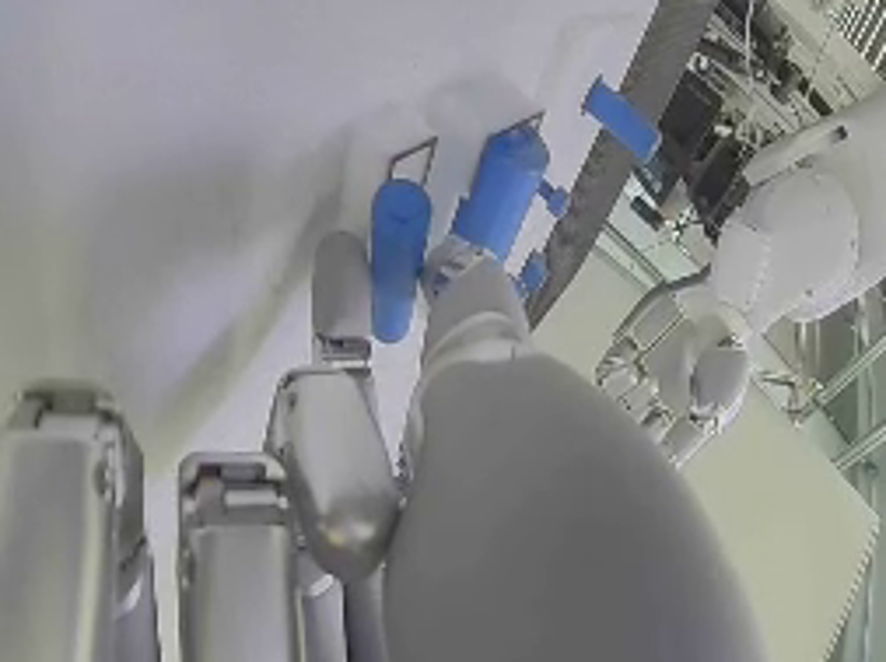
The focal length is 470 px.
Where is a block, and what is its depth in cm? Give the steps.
Position in the image: (509, 183)
Edge pixels: (475, 176), (534, 199)
Apparent size = sqrt((534 - 475)^2 + (199 - 176)^2) = 63 px
Physical size: about 1.9 cm
Depth = focal length * physical size / apparent size = 470 * 1.9 / 63 = 14.2 cm
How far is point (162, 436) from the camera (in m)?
0.11
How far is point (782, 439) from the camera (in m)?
1.04
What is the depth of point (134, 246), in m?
0.08
